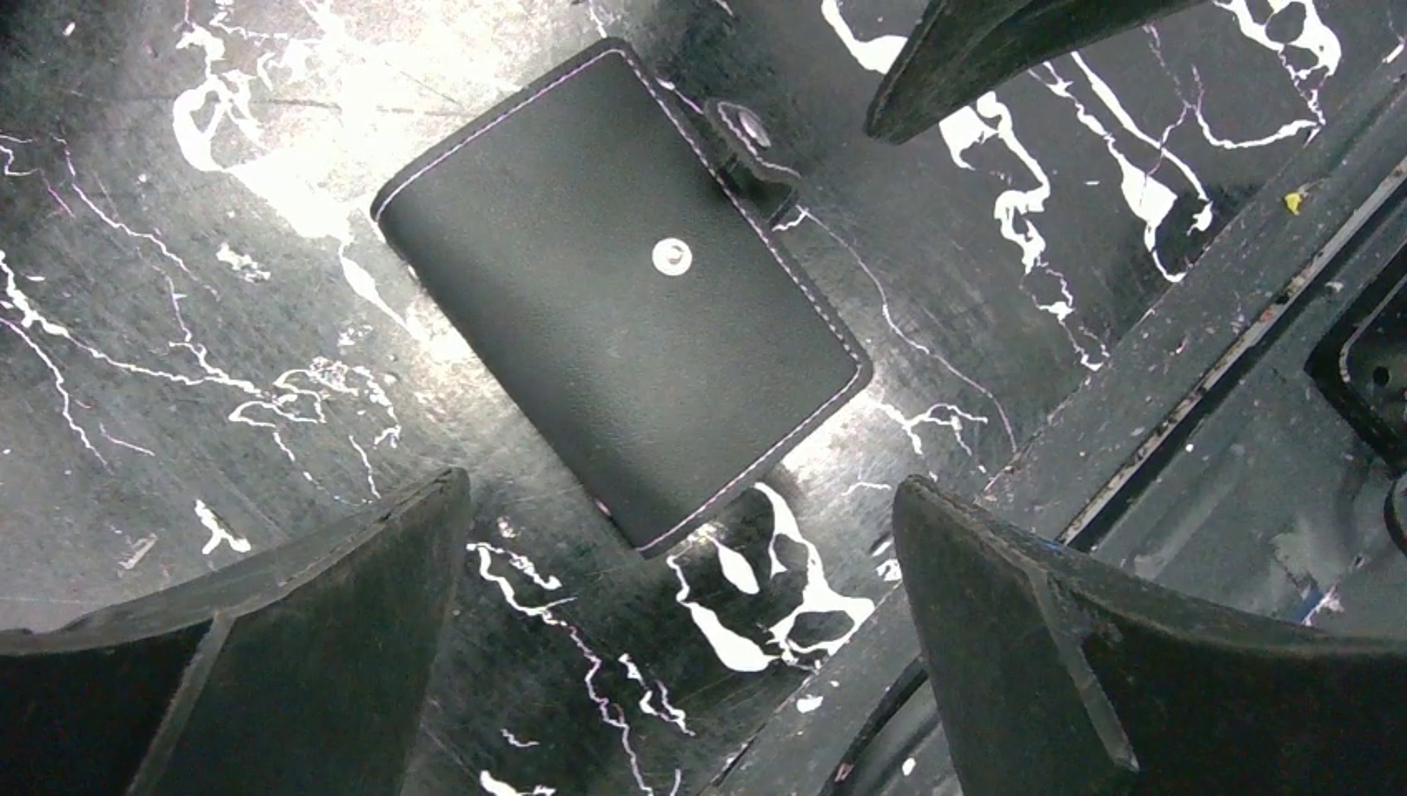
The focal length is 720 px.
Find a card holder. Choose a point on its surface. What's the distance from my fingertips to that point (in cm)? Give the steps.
Where the fingertips would meet: pixel (679, 490), depth ≈ 14.9 cm
Card holder: pixel (621, 289), depth ≈ 16.5 cm
Ahead = object depth - fingertip depth = 16.5 - 14.9 = 1.6 cm
Right of the fingertips ≈ -1.3 cm
Down from the fingertips ≈ -4.4 cm
Total distance = √(ahead² + right² + down²) = √(1.6² + (-1.3)² + (-4.4)²) = 4.9 cm
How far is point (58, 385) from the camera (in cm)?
16.6
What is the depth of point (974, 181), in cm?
20.4
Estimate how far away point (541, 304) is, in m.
0.162
